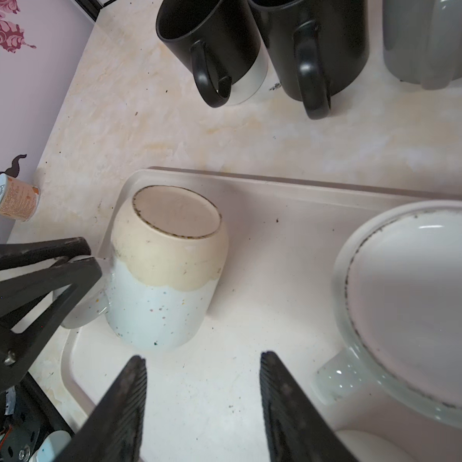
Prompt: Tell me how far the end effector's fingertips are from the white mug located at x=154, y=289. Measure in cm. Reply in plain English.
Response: The white mug located at x=154, y=289 is located 7.7 centimeters from the end effector's fingertips.

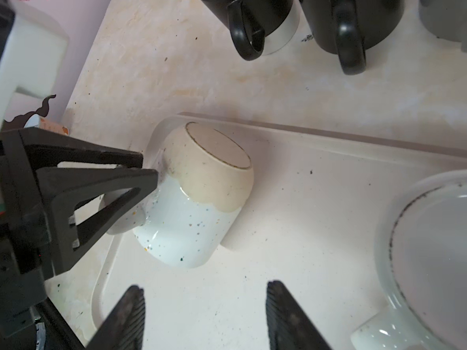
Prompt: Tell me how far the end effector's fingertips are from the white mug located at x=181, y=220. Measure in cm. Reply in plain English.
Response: The white mug located at x=181, y=220 is located 11.2 centimeters from the end effector's fingertips.

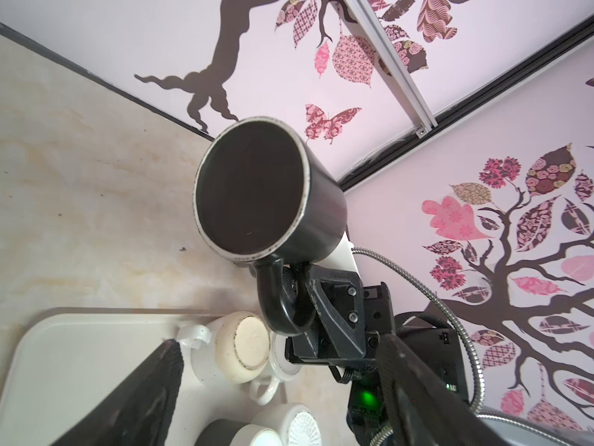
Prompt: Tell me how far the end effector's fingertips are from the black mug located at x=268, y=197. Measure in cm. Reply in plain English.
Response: The black mug located at x=268, y=197 is located 7.2 centimeters from the end effector's fingertips.

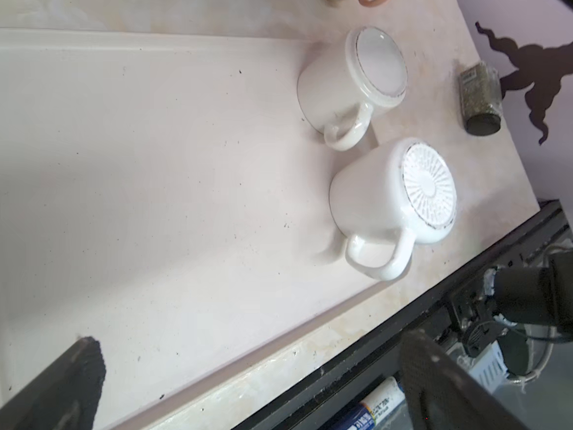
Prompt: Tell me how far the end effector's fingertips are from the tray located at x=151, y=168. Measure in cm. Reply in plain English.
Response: The tray is located 19.7 centimeters from the end effector's fingertips.

